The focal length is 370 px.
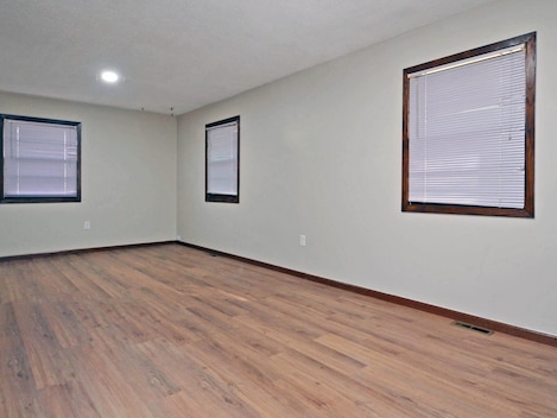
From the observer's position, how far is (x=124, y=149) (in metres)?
6.91

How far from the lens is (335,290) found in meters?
3.96

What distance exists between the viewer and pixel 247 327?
296 centimetres

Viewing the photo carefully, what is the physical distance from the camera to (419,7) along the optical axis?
9.03 feet

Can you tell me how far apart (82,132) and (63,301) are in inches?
143

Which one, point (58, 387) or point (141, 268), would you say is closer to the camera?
point (58, 387)

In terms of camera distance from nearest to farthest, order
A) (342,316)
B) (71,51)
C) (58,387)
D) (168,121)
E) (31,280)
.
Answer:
(58,387)
(342,316)
(71,51)
(31,280)
(168,121)

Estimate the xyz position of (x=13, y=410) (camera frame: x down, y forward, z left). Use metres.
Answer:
(0.97, 1.97, 1.27)

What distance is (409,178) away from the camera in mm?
3266

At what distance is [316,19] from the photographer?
3057 millimetres

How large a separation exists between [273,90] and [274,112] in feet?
0.97

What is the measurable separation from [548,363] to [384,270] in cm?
156

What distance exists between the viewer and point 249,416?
181 centimetres

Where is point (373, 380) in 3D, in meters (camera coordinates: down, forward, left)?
(0.97, 2.06, -0.54)

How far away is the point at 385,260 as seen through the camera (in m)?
3.52

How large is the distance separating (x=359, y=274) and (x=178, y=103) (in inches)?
172

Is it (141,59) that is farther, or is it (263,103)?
(263,103)

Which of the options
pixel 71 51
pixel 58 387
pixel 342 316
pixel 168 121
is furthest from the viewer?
pixel 168 121

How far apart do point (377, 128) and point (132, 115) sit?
5.08m

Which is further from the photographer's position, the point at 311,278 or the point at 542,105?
the point at 311,278

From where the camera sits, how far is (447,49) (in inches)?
115

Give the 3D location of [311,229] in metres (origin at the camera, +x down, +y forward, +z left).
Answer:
(0.24, 4.38, -0.41)

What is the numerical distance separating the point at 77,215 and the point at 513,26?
21.8 ft
